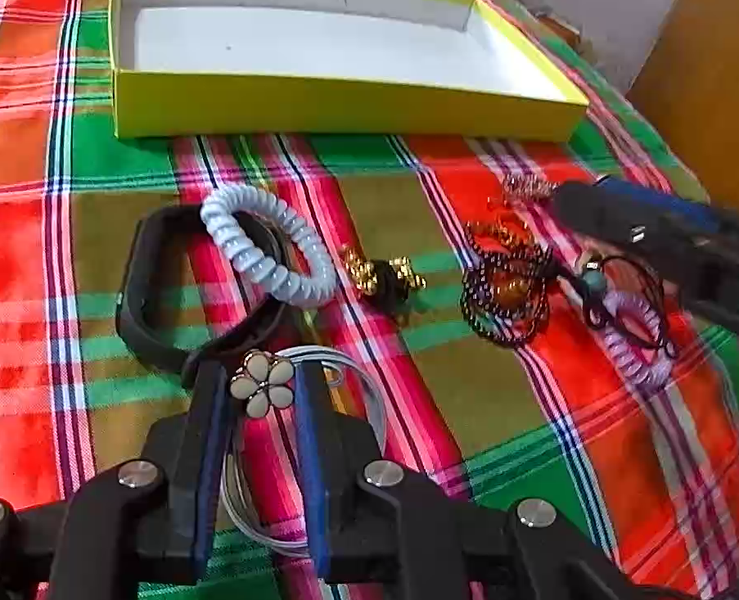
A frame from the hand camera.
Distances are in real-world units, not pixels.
Measure how far the spot at pixel (x=669, y=106) and the spot at pixel (x=77, y=467) are from each other. A rough figure will do. Tell me briefly. Somewhere around 1417 mm.
Please determine how far apart the spot at pixel (x=86, y=240) and the spot at pixel (x=137, y=99) are. A rough figure will do. Tell me briefly. About 64 mm.
From where this photo was taken, how far away is the spot at pixel (x=263, y=525)? A rough figure will do. Answer in a sentence. It's roughly 127 mm from the lens.
I'm checking: the spot at pixel (x=128, y=371) further than 170 mm from the camera? Reply YES or NO. NO
